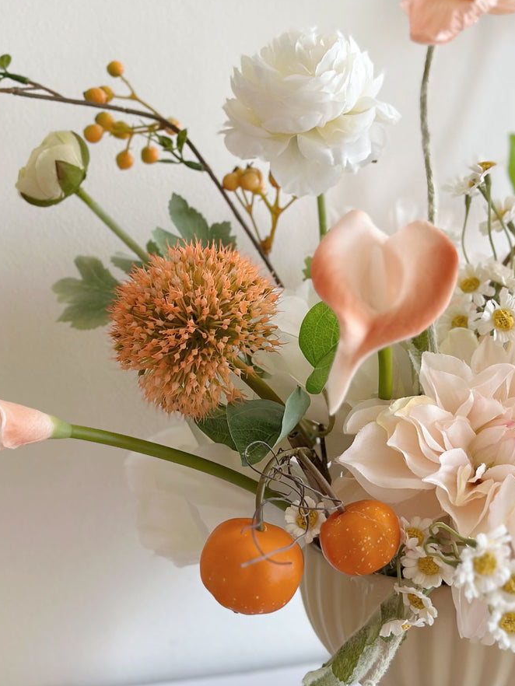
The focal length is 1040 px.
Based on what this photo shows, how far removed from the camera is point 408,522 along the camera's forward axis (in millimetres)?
546

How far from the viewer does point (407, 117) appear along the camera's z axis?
2.76 feet

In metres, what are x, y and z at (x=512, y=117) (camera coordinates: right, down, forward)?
(0.21, -0.19, 0.88)

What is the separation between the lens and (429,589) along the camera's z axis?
0.55 m

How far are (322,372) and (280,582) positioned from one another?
0.12 meters

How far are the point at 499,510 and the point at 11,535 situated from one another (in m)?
0.41

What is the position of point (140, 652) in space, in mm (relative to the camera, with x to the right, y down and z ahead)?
(-96, 252, 830)

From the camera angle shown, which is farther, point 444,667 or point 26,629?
point 26,629

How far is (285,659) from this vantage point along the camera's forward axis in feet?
2.91

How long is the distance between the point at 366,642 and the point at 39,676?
38 centimetres

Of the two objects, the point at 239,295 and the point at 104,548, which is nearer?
the point at 239,295

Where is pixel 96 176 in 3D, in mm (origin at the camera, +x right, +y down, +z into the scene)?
(-117, -121, 762)

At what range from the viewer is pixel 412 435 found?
533 mm

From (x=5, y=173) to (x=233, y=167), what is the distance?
6.8 inches

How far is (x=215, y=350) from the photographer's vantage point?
0.53 m

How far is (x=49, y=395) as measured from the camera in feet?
2.53

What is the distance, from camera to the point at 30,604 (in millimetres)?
787

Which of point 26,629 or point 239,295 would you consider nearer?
point 239,295

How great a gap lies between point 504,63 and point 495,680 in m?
0.51

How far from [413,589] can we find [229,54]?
0.44 m

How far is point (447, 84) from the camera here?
859mm
